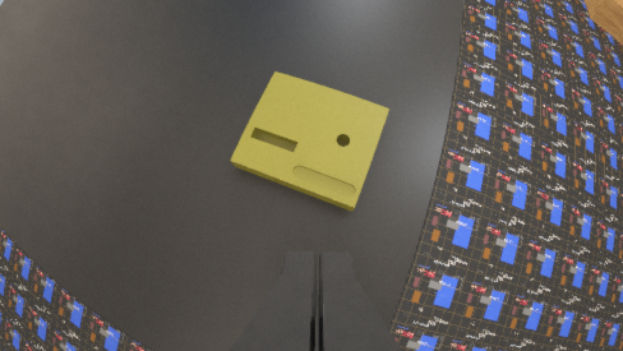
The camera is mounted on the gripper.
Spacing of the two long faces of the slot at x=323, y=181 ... 0.6 inches
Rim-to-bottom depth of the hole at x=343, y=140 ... 0.7 inches
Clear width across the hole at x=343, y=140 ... 0.6 inches
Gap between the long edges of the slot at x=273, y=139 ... 0.5 inches
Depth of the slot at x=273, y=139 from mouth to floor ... 0.5 inches
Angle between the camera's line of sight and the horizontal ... 75 degrees
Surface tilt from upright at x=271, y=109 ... 90 degrees
